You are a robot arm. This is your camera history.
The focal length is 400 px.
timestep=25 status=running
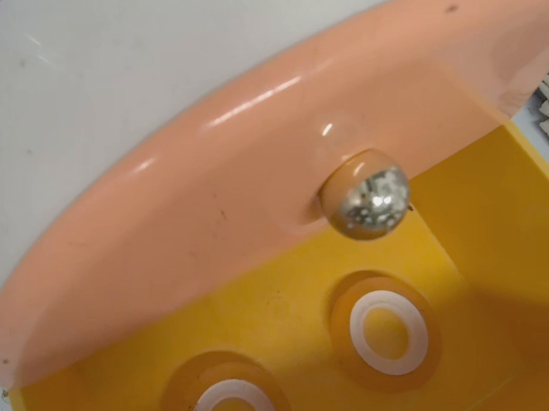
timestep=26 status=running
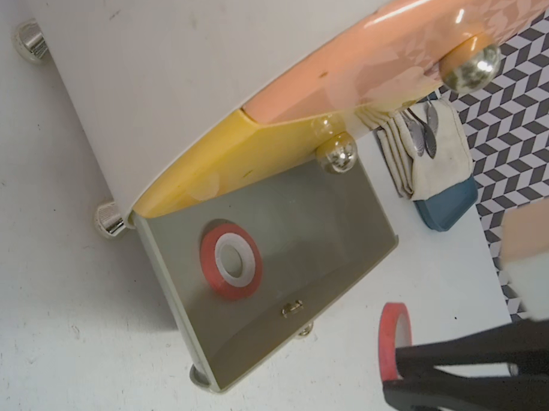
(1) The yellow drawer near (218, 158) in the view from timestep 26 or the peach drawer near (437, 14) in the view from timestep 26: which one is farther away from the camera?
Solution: the yellow drawer
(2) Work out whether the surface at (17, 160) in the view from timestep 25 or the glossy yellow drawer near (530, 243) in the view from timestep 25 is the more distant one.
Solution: the glossy yellow drawer near (530, 243) in the view from timestep 25
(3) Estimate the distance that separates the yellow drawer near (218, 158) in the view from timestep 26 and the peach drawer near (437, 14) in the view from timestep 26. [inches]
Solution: 3.1 inches
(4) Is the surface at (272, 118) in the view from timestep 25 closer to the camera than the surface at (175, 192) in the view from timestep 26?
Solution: yes
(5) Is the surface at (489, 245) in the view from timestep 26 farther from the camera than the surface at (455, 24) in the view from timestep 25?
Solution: yes
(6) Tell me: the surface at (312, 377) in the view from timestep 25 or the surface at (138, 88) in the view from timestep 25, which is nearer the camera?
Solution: the surface at (138, 88) in the view from timestep 25
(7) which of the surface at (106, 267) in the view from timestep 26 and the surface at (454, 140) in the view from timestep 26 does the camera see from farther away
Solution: the surface at (454, 140) in the view from timestep 26
